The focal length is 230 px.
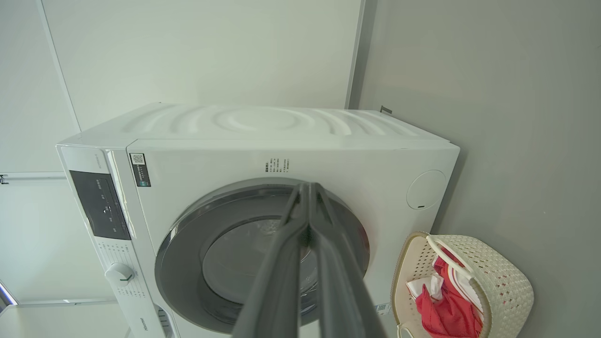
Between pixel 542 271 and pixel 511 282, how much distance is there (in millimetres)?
53

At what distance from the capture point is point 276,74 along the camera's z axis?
2.898 feet

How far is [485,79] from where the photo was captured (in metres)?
0.478

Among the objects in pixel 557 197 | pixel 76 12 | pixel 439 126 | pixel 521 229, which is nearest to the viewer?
pixel 557 197

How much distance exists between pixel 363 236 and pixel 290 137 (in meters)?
0.264

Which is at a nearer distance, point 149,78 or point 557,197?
point 557,197

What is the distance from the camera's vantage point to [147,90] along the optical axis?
33.25 inches

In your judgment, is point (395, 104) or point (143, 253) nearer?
point (143, 253)

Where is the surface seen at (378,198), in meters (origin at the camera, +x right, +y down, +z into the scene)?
(0.167, 0.026, 0.487)

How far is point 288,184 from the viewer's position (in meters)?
0.425

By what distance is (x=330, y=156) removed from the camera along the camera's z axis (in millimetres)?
434

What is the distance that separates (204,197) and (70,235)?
108.3 centimetres

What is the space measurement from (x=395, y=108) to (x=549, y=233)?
0.587 m

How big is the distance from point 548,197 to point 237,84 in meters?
0.927

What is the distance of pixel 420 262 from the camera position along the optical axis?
51.1 cm

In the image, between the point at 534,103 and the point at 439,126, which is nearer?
the point at 534,103

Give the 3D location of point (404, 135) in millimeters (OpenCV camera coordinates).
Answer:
(242, -116, 529)

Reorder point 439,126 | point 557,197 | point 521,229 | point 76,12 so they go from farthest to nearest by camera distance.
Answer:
point 76,12
point 439,126
point 521,229
point 557,197

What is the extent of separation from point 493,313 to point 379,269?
0.881ft

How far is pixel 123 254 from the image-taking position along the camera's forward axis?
461 millimetres

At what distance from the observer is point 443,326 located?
0.434 m

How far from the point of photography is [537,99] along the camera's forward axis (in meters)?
0.378

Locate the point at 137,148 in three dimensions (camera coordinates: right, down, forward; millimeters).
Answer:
(-271, -63, 380)
